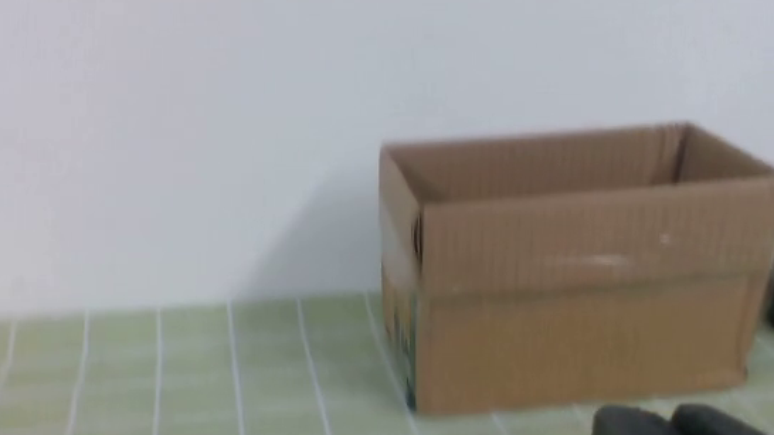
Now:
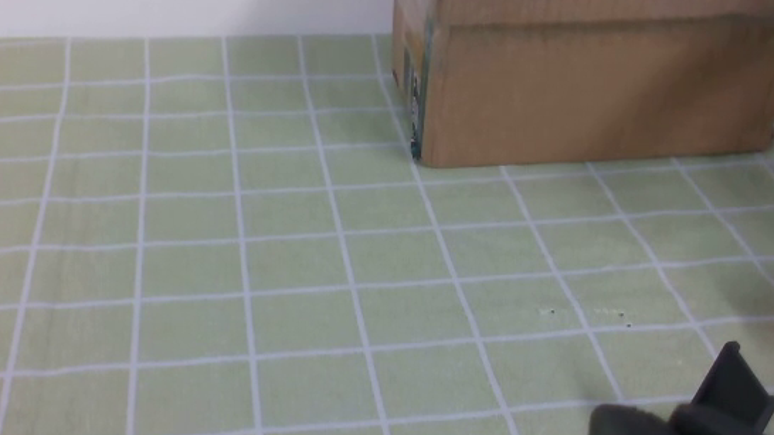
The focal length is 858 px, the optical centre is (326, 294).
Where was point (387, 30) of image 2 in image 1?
[378, 289]
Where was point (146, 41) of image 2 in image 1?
[158, 311]
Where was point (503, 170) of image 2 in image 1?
[495, 418]
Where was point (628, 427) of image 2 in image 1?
on the gripper
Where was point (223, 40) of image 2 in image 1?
[228, 305]
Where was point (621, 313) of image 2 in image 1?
out of view
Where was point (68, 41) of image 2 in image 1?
[86, 315]
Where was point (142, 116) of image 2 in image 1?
[154, 383]
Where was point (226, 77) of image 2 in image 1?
[231, 340]
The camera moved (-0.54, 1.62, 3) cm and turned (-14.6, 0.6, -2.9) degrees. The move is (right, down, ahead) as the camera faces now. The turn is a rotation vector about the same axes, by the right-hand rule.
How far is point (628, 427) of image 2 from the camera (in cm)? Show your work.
Match in image 1: it moves with the camera, so can't triangulate
Estimated depth ≈ 10.2 cm
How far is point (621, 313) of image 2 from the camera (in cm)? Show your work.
Match in image 1: out of view, so can't triangulate
Estimated depth ≈ 38.5 cm
